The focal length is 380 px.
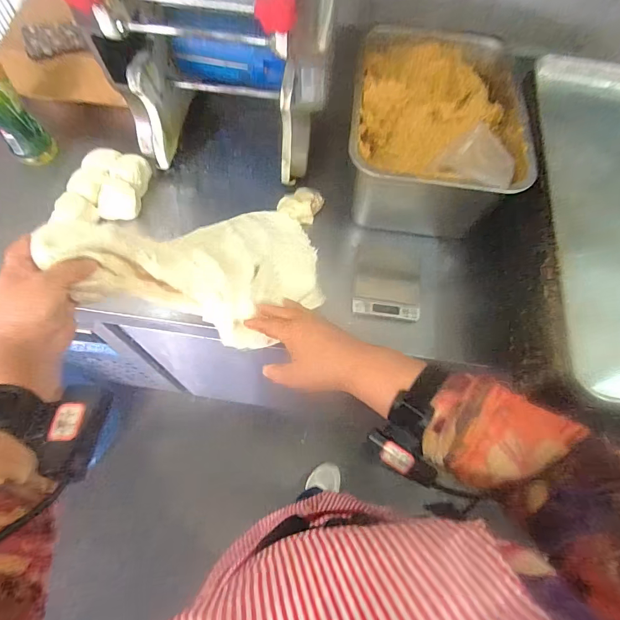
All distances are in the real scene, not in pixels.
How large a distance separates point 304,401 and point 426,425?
1004mm

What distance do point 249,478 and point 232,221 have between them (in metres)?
0.980

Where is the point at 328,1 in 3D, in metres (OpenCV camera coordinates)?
(0.021, -0.346, 0.423)

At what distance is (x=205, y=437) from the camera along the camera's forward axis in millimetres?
1282

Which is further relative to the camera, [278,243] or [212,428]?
[212,428]

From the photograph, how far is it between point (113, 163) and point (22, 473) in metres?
0.525

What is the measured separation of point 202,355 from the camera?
4.292ft

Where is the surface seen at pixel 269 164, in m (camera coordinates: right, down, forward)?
(-0.076, -0.272, 0.706)

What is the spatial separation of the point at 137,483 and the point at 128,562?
211 millimetres

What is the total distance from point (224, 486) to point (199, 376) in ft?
1.219

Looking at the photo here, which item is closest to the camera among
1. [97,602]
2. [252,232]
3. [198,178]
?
[252,232]

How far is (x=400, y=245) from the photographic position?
638 millimetres

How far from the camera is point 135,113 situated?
0.596 m

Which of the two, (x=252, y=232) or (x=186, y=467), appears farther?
(x=186, y=467)

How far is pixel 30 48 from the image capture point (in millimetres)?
662

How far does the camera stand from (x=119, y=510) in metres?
1.151

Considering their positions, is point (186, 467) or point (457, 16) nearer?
point (457, 16)

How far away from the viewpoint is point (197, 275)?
0.457m

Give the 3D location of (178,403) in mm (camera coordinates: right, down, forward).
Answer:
(-449, 319, 1286)

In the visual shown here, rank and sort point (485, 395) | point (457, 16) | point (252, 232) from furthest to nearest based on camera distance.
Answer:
point (457, 16) > point (252, 232) > point (485, 395)

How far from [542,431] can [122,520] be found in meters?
1.261

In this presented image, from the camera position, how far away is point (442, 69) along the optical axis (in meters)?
0.622

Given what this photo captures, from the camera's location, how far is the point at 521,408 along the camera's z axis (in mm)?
303
